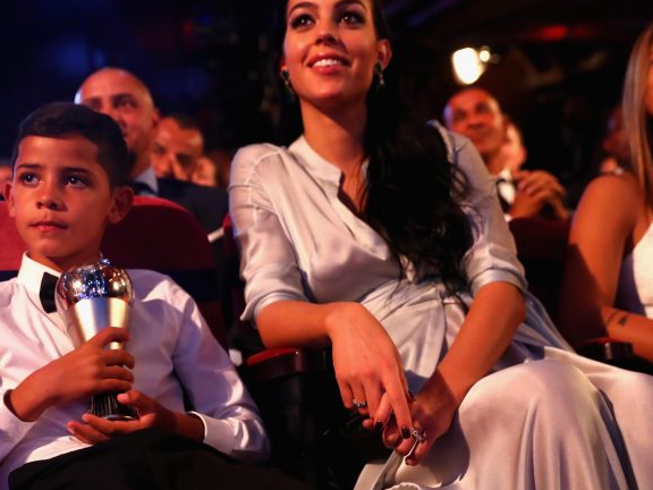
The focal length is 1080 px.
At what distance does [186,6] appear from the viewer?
8852 mm

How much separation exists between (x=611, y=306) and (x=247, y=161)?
0.91m

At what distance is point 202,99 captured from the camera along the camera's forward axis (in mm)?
9198

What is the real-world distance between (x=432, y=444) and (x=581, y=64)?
343 inches

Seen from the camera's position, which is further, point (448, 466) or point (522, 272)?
point (522, 272)

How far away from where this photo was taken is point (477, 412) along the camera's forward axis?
5.98ft

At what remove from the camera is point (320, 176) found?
2.35 meters

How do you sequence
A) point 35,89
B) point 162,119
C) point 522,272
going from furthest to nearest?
1. point 35,89
2. point 162,119
3. point 522,272

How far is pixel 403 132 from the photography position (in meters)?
2.43

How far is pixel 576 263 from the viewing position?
2572mm

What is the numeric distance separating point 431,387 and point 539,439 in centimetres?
23

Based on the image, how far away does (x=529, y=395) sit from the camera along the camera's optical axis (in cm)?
176

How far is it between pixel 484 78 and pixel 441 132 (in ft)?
26.4

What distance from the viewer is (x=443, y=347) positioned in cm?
213

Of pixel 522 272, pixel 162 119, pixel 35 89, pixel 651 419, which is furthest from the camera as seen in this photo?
pixel 35 89

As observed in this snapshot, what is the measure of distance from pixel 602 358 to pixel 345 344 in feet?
1.91

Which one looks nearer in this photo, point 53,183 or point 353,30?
point 53,183

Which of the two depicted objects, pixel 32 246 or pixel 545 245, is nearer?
pixel 32 246

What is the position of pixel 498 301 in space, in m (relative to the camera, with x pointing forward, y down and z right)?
(2.10, 0.11, 0.33)

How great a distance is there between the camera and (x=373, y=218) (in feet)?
7.49

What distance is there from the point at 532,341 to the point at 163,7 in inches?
289

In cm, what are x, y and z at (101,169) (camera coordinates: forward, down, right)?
(204, -15, -43)

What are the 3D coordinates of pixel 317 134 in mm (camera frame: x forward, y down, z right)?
(2418, -247, -20)
